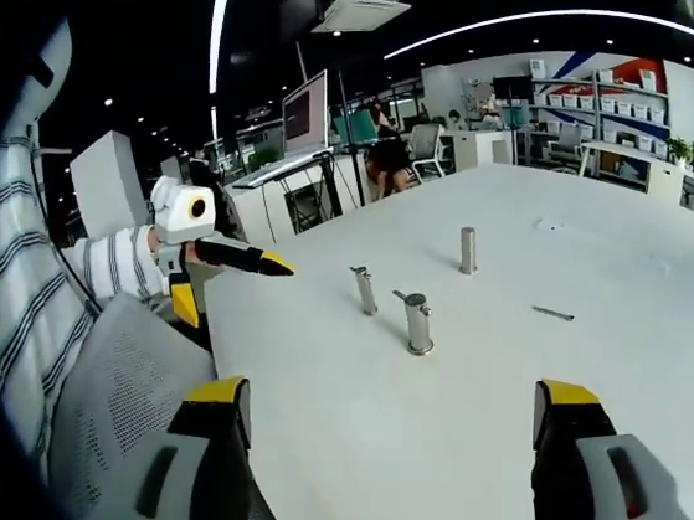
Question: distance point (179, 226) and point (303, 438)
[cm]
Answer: 25.6

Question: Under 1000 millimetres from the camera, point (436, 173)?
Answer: no

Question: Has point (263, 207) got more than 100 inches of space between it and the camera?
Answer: no

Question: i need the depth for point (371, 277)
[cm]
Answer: 39.7

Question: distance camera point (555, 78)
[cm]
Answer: 277.3

